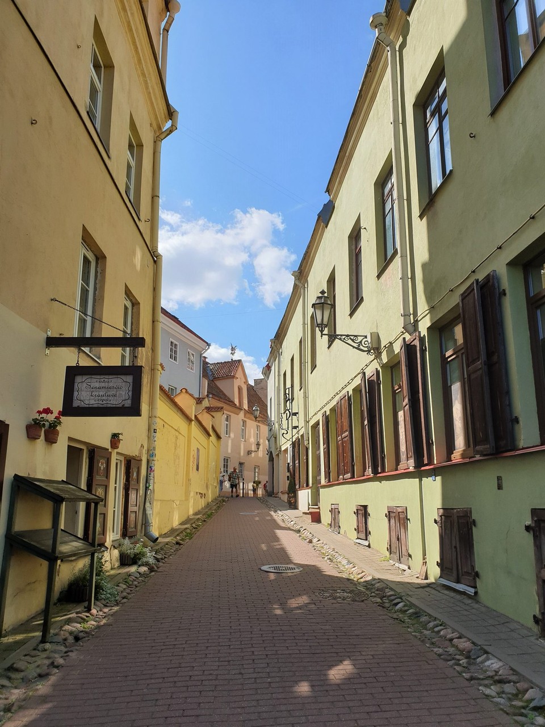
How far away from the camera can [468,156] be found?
6.53 m

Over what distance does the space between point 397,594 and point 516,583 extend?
6.02ft

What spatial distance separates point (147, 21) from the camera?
1035 centimetres

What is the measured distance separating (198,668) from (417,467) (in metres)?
4.27

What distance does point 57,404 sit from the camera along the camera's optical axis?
636 centimetres

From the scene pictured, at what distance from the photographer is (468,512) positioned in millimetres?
6324

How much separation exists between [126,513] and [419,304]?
5.78m

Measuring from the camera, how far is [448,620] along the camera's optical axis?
541cm

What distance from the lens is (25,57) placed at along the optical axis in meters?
5.63

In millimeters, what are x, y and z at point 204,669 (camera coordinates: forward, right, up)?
(4473, -522, -2351)

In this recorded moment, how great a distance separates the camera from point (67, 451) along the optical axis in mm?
7105

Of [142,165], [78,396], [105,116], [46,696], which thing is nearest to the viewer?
[46,696]

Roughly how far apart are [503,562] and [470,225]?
11.6 feet

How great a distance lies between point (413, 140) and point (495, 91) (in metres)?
2.59

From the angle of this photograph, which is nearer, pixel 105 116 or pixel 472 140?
pixel 472 140

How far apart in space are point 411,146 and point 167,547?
8.35 meters

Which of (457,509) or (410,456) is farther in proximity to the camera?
(410,456)

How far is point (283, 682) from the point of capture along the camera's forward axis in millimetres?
4148

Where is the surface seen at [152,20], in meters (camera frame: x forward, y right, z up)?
(12.07, -2.48, 7.12)

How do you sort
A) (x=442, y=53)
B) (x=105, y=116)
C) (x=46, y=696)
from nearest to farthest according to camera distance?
1. (x=46, y=696)
2. (x=442, y=53)
3. (x=105, y=116)

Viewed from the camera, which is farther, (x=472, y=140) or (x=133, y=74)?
(x=133, y=74)

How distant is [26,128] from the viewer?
5.63 metres

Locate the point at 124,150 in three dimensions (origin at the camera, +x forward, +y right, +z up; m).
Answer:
(9.79, -2.49, 3.59)
